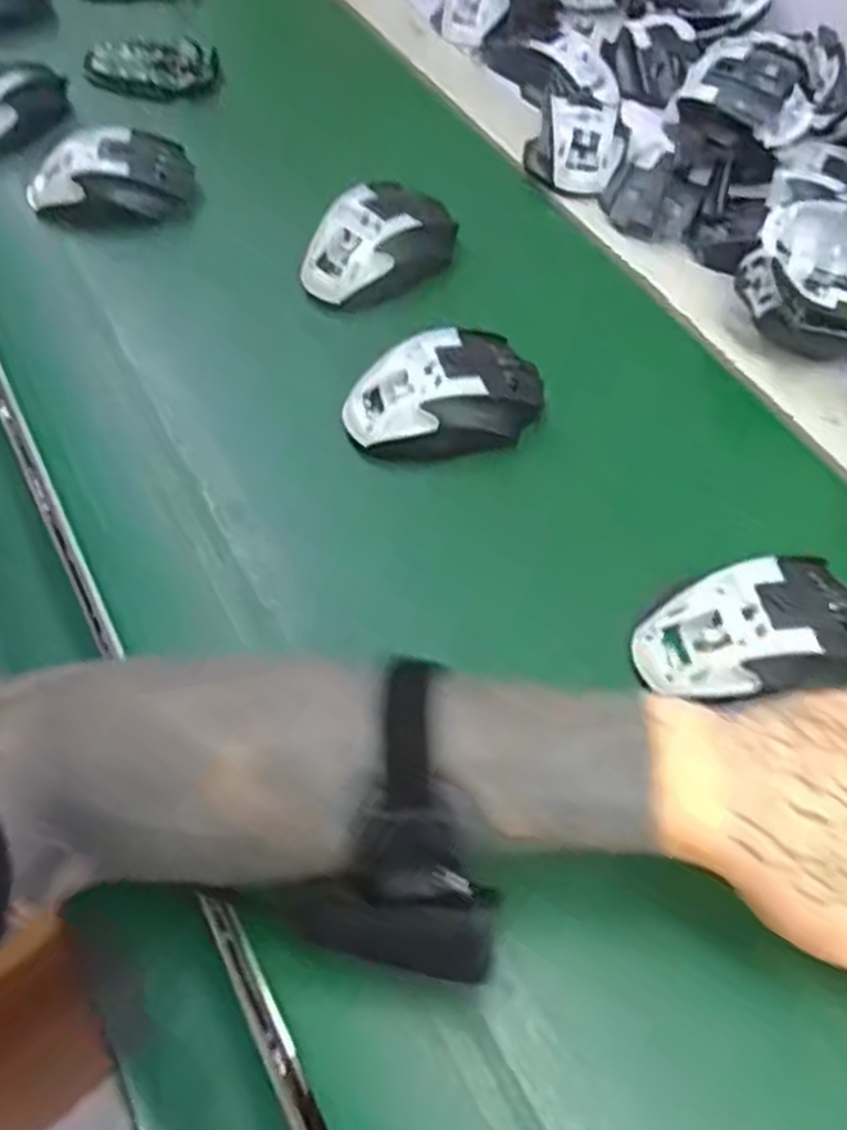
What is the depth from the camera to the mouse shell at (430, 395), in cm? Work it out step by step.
Opposite edges: (340, 416), (541, 377)
Actual size across the view ≈ 12.1 cm
Size in pixels = √((541 - 340)² + (416 - 377)²) = 205 px
Focal length ≈ 880 px
Depth = focal length × actual size / size in pixels = 880 × 12.1 / 205 = 51.9 cm
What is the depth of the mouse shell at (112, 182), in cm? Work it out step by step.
Opposite edges: (27, 185), (195, 175)
Actual size across the view ≈ 12.1 cm
Size in pixels = √((195 - 27)² + (185 - 175)²) = 168 px
Depth = focal length × actual size / size in pixels = 880 × 12.1 / 168 = 63.4 cm
